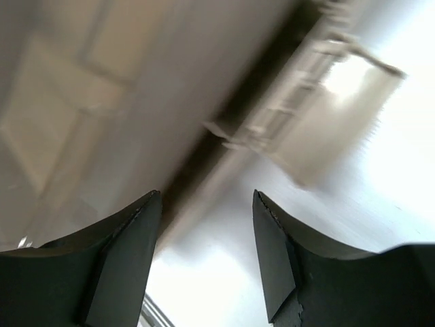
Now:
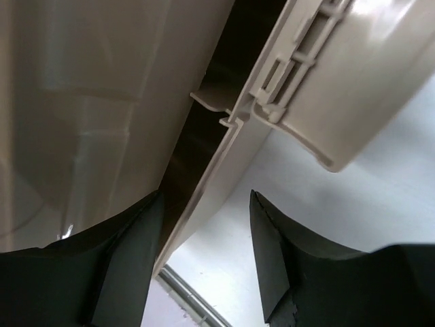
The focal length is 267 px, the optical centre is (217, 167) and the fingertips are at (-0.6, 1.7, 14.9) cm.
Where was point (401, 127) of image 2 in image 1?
[345, 169]
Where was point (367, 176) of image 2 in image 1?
[313, 201]
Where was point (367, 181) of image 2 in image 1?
[313, 204]
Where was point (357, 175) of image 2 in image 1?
[309, 199]
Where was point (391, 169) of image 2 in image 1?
[331, 197]
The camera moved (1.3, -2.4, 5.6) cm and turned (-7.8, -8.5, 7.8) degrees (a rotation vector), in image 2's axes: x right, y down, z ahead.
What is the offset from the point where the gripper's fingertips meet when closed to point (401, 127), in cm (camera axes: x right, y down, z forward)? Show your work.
In image 1: (345, 169)
Lens distortion: small
Without the rotation = (345, 169) rotated by (7.8, 8.5, -7.8) degrees = (396, 109)
Shift in y = 109 − 127 = -18 px
Pixels from centre = 109 − 167 = -58 px
Depth = (focal length × move down − pixels from centre × move ahead) ÷ shift = (267 × (-2.4) − (-58) × 5.6) ÷ (-18) = (-640.8 − (-324.8)) ÷ (-18) = -316 ÷ (-18) = 17.6 cm
Right of the camera ≈ 12.3 cm
Down from the camera ≈ -2.7 cm
Offset = (right, down, depth) − fingertips = (12.3, -2.7, 17.6) − (-0.6, 1.7, 14.9) = (12.9, -4.4, 2.7) cm
If I closed now, would that point be between the fingertips? no
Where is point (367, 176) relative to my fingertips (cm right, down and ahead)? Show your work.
In image 1: (313, 201)
Lens distortion: small
Without the rotation = (313, 201) rotated by (7.8, 8.5, -7.8) degrees = (361, 149)
Shift in y = 149 − 176 = -27 px
Pixels from centre = 149 − 167 = -18 px
Depth = (focal length × move down − pixels from centre × move ahead) ÷ shift = (267 × (-2.4) − (-18) × 5.6) ÷ (-27) = (-640.8 − (-100.8)) ÷ (-27) = -540 ÷ (-27) = 20.0 cm
Right of the camera = (x − centre x) × depth ÷ focal length = (367 − 217) × 20.0 ÷ 267 = 11.2 cm
Down from the camera = (y − centre y) × depth ÷ focal length = (176 − 167) × 20.0 ÷ 267 = 0.7 cm
Offset = (right, down, depth) − fingertips = (11.2, 0.7, 20.0) − (-0.6, 1.7, 14.9) = (11.8, -1.0, 5.1) cm
If I closed now, would that point be between the fingertips? no
